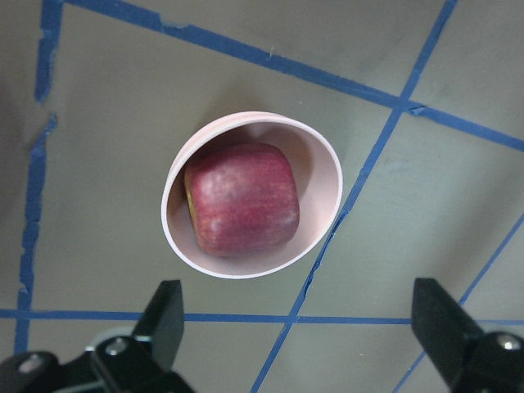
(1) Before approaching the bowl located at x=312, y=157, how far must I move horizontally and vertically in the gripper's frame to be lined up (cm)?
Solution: right 1.6, up 4.1
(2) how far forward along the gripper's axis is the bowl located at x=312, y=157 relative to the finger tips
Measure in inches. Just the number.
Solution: 4.8
